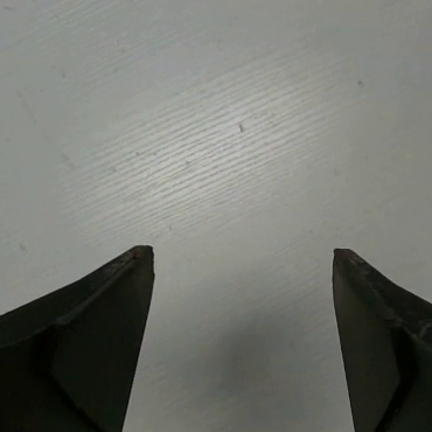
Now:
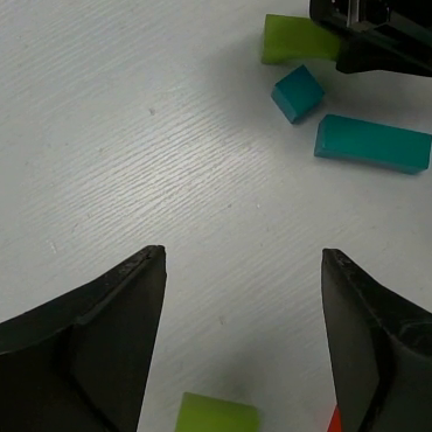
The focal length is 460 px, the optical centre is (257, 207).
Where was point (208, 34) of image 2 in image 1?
[305, 54]
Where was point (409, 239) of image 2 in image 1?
out of view
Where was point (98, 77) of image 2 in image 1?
[192, 89]
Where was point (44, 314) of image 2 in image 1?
on the gripper
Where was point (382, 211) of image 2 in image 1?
out of view
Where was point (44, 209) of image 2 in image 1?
[129, 217]
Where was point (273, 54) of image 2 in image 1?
moved
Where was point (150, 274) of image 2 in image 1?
on the gripper
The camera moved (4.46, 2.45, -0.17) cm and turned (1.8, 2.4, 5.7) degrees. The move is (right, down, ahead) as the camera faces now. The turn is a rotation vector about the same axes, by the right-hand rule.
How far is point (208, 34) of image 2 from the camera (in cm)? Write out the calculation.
Match in image 1: (305, 54)
Lens distortion: small
With the camera's turn undone = (305, 54) rotated by (-1.8, -2.4, -5.7) degrees = (271, 67)
Shift in x = 271 - 208 = 63 px
Pixels from centre = 271 - 257 = 14 px
Depth = (focal length * move right - pixels from centre * move ahead) / shift = (460 * 4.46 - 14 * (-0.17)) / 63 = (2051.6 - (-2.38)) / 63 = 2053.98 / 63 = 32.6 cm
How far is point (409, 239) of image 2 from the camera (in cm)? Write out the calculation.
Match in image 1: out of view, so can't triangulate
Depth: about 32.9 cm
